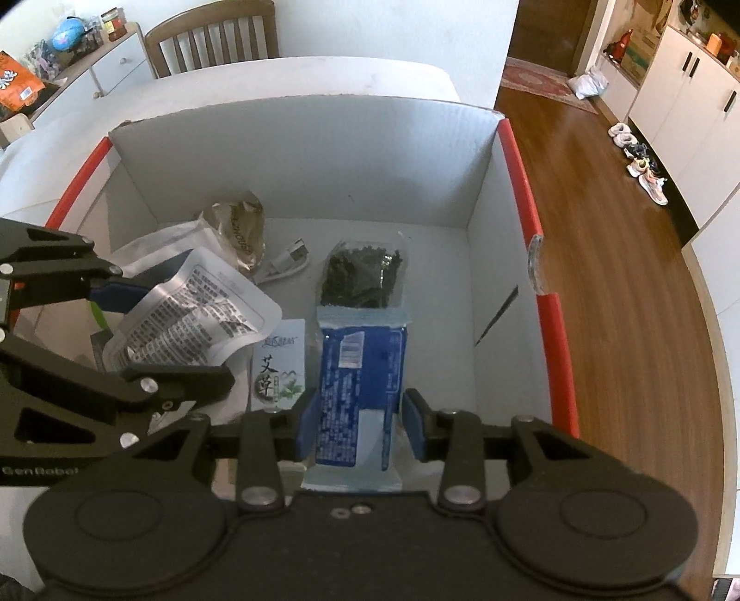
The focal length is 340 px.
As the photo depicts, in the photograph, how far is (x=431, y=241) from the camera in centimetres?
26.1

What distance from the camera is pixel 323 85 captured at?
361mm

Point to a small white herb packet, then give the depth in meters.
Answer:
[278, 365], 0.184 meters

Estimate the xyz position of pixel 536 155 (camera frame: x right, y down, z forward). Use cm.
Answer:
(78.9, -81.6, 139.4)

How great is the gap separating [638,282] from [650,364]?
36.6 centimetres

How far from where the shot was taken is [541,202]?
49.14 inches

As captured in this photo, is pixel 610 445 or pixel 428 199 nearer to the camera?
pixel 428 199

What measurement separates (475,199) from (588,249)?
1.23 m

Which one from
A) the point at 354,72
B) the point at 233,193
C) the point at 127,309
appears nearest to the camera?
the point at 127,309

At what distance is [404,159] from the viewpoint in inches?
8.34

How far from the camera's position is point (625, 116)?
1.45 meters

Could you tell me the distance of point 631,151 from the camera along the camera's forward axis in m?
1.41

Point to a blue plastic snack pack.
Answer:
[356,375]

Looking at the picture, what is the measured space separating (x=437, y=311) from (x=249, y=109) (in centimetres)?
18.3

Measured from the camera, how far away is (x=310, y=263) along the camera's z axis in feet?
0.81

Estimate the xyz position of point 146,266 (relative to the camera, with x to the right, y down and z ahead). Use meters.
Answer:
(-0.123, -0.030, 0.153)

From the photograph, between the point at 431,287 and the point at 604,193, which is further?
the point at 604,193

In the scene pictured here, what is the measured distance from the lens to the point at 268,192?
0.769ft

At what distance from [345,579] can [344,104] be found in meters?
0.21
